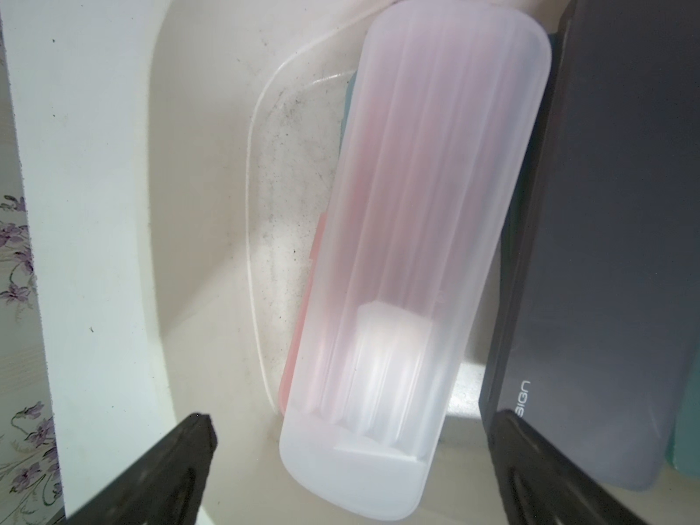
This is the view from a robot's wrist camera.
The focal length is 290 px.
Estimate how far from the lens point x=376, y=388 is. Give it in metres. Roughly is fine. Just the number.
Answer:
0.14
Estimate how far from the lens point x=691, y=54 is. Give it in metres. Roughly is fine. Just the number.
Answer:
0.11
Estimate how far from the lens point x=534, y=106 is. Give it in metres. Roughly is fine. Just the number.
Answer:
0.11
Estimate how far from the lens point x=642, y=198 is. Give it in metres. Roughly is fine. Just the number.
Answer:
0.12
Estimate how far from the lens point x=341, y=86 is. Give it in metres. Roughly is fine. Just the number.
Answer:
0.19
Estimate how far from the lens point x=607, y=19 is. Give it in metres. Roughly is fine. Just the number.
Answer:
0.11
